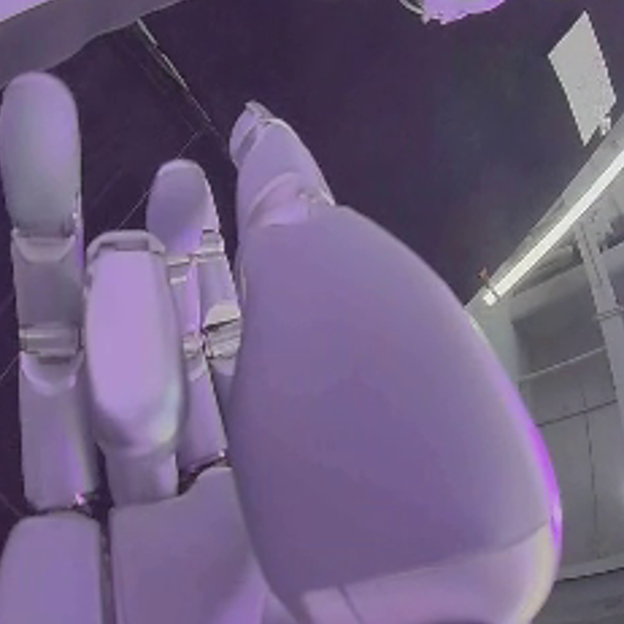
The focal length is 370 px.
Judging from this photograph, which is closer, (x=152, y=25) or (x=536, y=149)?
(x=152, y=25)

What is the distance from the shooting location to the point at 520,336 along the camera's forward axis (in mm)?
2778

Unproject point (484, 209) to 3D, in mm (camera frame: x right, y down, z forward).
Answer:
(546, -245, 1051)

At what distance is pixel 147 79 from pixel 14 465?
2.615 ft

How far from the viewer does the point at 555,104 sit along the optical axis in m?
0.908

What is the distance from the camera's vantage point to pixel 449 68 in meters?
0.859

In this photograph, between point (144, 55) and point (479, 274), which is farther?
point (479, 274)

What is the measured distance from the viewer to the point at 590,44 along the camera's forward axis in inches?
31.96

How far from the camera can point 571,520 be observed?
1.925 m

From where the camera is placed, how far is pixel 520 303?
8.956 feet

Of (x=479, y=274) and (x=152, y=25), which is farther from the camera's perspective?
(x=479, y=274)

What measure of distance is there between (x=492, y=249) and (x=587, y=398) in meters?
1.877

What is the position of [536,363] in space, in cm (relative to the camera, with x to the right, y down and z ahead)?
(174.0, 36.7, 255.1)

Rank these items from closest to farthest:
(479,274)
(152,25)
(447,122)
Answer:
(152,25) → (447,122) → (479,274)

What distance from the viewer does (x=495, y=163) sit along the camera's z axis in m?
0.987

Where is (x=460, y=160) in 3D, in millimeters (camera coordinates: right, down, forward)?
(443, -347, 983)

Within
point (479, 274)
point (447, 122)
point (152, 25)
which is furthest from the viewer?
point (479, 274)

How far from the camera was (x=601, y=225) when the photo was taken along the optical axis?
2450 mm

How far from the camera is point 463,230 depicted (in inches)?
42.56

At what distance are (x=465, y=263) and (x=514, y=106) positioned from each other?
16.81 inches

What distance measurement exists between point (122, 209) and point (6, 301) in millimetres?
317

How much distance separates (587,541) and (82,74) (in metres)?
3.000

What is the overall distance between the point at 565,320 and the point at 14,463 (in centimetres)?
313.7
